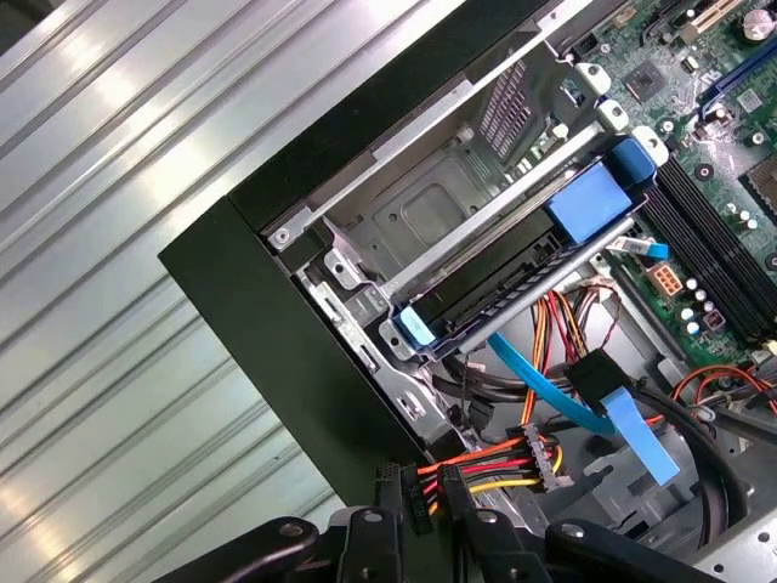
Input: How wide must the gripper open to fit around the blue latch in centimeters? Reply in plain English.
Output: I'd estimate 2.7 cm.
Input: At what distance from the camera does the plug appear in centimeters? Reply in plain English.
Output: It's 16.7 cm away.
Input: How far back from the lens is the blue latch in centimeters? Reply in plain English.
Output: It's about 18.4 cm away.
